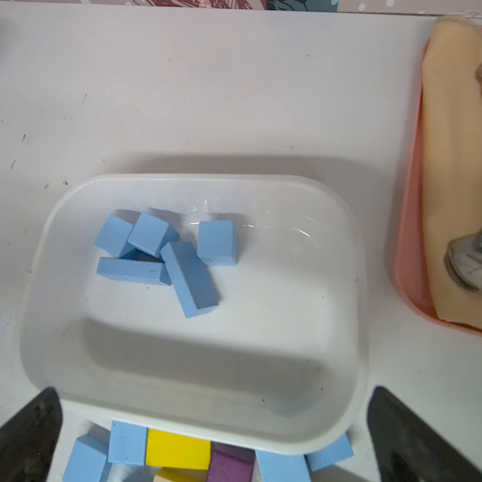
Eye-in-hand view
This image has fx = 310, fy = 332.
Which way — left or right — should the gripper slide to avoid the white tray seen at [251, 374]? left
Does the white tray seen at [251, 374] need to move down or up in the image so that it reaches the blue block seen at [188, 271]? up
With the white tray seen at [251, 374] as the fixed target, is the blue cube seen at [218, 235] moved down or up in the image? down
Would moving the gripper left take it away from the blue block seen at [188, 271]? no
